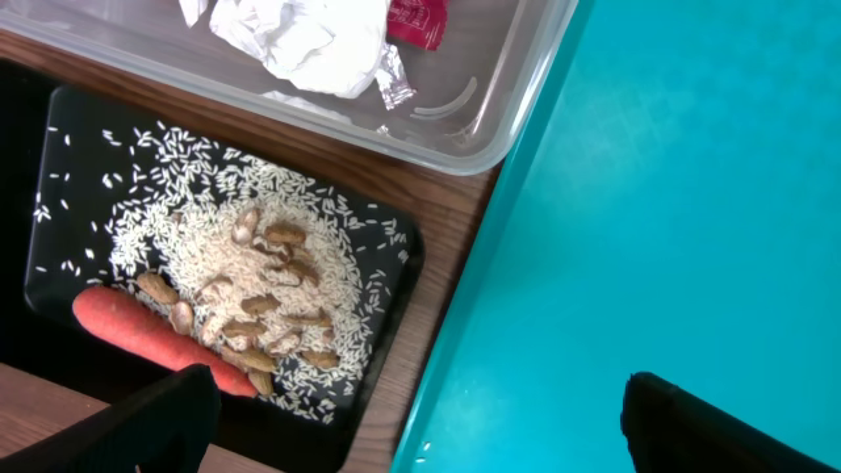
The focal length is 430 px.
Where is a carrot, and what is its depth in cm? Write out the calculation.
Position in the image: (112, 315)
Edge pixels: (75, 298), (249, 379)
Size in the image = √((249 − 75)² + (379 − 298)²) = 192 px
True size ≈ 12.5 cm
Depth = focal length × true size / size in the image = 430 × 12.5 / 192 = 28.0 cm
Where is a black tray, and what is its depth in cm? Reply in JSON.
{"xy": [296, 444], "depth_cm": 29.4}
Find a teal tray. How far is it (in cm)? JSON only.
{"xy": [655, 262], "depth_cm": 25.9}
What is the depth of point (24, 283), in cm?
30.1
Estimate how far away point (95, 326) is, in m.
0.277
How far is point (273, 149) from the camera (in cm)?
26.6
